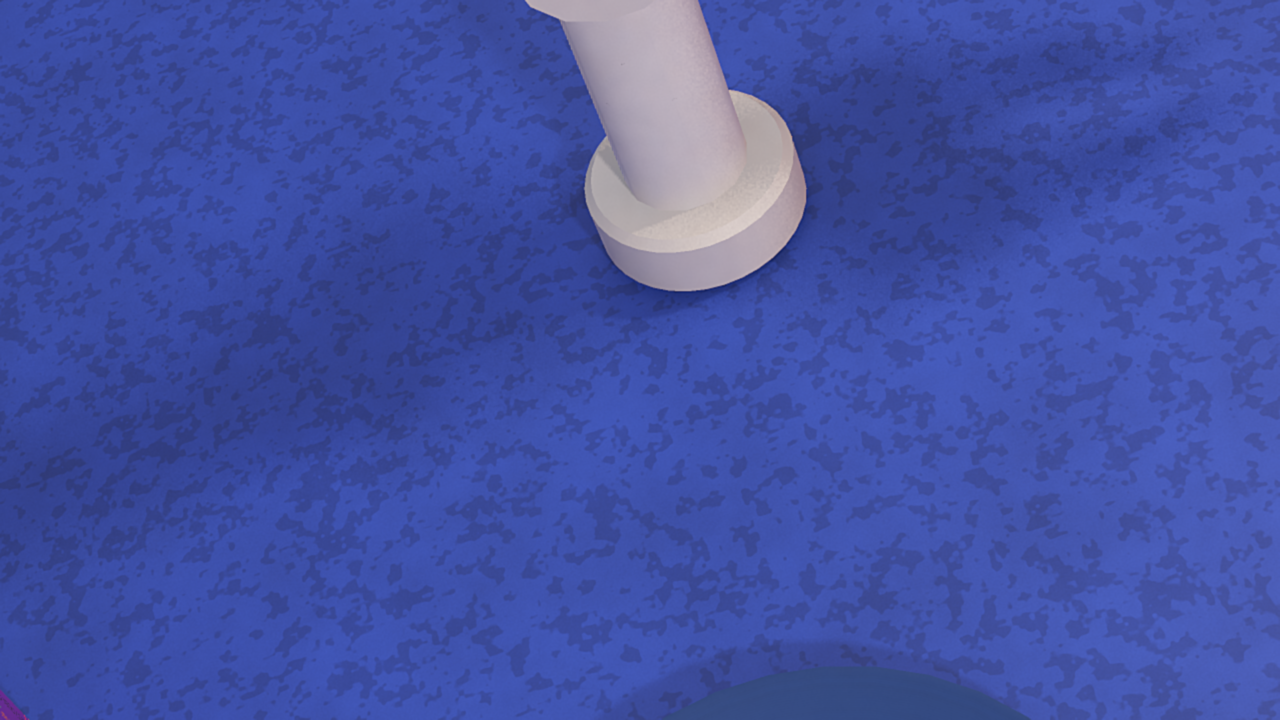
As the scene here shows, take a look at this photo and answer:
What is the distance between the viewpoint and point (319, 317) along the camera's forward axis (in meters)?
1.110

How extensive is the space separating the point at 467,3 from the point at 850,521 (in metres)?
0.388

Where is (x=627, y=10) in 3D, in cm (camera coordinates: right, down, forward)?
(-0.5, -13.6, 93.4)

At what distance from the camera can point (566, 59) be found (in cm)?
117.0

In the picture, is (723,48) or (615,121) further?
(723,48)

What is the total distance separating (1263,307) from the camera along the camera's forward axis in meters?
0.976

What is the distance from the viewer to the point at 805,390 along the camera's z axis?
1012 mm

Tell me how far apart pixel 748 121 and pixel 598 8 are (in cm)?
15.1

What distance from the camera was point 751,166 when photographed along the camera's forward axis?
1.048 metres

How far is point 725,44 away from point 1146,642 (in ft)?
1.267

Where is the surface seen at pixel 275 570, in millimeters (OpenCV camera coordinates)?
(-156, 90, 1028)

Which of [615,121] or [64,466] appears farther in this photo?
[64,466]

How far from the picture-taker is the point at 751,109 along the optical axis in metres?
1.069

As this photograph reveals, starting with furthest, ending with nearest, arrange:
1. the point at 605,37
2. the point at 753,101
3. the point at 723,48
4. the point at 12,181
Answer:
the point at 12,181, the point at 723,48, the point at 753,101, the point at 605,37

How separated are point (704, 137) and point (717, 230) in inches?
1.66

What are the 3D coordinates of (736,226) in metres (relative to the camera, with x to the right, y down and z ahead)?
(0.041, -0.057, 1.032)

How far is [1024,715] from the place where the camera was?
0.867 meters

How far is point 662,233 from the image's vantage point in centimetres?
103.8

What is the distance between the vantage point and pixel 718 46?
114.8cm

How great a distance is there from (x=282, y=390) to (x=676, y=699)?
261 mm

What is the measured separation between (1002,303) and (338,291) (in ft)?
1.019

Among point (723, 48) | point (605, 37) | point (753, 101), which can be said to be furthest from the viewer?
point (723, 48)
